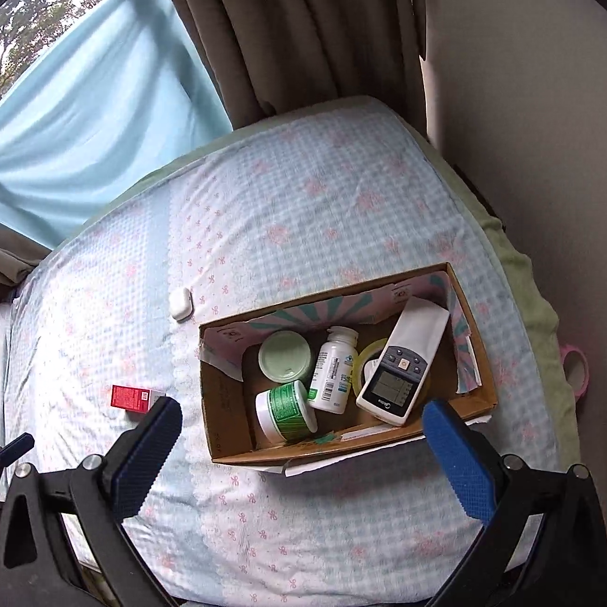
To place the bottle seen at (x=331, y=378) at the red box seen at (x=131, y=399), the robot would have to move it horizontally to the left in the image.
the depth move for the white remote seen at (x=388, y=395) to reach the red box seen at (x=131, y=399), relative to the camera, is farther
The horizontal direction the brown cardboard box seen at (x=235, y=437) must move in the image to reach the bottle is right.
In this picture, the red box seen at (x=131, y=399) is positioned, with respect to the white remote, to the left.
